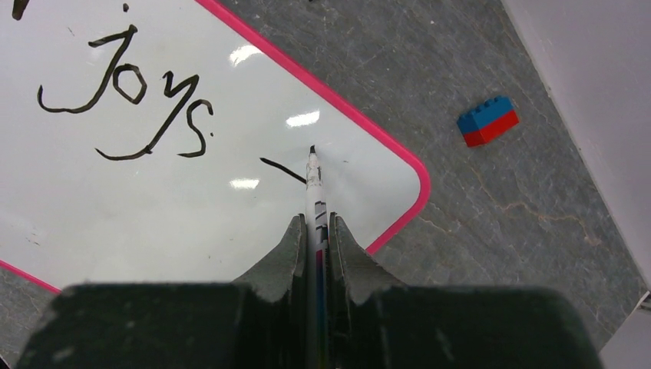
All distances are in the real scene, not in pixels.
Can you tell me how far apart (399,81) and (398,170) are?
0.861ft

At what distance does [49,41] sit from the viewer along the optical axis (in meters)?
0.179

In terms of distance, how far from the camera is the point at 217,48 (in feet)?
0.558

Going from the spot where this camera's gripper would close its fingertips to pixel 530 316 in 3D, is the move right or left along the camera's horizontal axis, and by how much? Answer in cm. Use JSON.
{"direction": "right", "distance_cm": 2.2}

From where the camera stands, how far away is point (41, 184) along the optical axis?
0.745 feet

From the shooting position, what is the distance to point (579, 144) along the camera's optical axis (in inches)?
19.72

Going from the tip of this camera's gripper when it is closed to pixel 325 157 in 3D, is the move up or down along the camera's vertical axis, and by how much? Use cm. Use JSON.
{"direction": "up", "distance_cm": 3.3}

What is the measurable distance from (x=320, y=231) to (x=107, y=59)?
15.7 cm

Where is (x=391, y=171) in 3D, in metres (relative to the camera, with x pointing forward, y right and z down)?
(0.190, 0.038, -0.008)

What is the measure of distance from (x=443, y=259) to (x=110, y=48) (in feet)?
1.314

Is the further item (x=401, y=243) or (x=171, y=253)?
(x=401, y=243)

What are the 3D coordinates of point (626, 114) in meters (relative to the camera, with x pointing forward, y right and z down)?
(0.442, 0.406, -0.096)

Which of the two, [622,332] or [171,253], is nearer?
[171,253]

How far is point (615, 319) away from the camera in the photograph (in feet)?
1.671

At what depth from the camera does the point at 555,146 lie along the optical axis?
0.485 m

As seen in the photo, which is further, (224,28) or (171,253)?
(171,253)

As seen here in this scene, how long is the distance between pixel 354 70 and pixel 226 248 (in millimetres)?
268

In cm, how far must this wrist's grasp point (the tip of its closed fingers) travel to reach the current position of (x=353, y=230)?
6.6

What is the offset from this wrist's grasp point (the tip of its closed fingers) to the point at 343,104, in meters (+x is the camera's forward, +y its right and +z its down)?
(0.027, 0.012, -0.060)

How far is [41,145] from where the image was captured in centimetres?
21.2

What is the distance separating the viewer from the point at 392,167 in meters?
0.189

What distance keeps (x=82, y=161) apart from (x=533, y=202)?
52.5cm

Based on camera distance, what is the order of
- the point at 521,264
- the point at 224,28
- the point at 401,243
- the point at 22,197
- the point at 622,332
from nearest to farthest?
the point at 224,28 → the point at 22,197 → the point at 401,243 → the point at 521,264 → the point at 622,332

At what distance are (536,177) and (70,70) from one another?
0.536m

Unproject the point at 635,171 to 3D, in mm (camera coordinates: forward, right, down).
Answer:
(472, 446, -20)

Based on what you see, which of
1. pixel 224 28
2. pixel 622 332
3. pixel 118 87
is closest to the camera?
pixel 224 28

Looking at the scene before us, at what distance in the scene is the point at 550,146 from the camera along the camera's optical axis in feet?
1.582
